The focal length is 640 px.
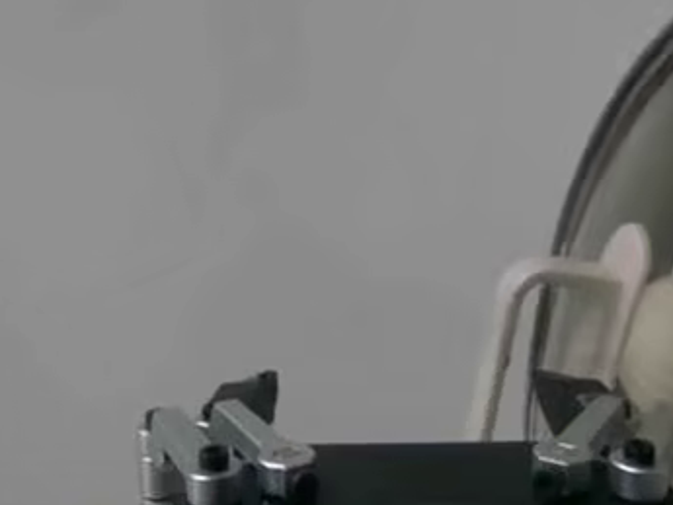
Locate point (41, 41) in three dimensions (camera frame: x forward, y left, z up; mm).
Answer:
(538, 244, 175)

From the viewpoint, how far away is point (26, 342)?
1.933 ft

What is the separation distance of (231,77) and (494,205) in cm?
24.8

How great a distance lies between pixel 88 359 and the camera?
590 millimetres

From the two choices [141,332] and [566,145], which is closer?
[566,145]

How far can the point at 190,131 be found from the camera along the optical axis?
1.791 feet

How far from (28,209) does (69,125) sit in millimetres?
82

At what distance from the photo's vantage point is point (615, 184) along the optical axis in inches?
12.14

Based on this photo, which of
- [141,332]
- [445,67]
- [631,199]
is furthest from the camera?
[141,332]

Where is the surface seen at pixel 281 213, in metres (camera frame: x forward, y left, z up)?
(0.555, 0.046, 0.034)

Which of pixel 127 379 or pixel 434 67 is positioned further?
pixel 127 379

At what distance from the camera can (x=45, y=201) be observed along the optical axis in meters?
0.564

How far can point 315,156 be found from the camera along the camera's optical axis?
54.4cm

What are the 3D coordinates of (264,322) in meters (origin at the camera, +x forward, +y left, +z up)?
(0.575, 0.063, -0.062)

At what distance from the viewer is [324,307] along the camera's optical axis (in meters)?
0.570

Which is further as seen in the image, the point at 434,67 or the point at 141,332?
the point at 141,332

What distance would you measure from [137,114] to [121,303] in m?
0.166

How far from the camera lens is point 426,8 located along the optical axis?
0.515m

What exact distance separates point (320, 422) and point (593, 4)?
432mm

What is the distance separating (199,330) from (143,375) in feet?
0.222

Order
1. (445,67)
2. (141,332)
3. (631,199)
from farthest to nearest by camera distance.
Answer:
(141,332)
(445,67)
(631,199)

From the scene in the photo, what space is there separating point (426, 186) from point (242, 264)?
17.3 cm

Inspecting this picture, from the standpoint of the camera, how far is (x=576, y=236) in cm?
32.7
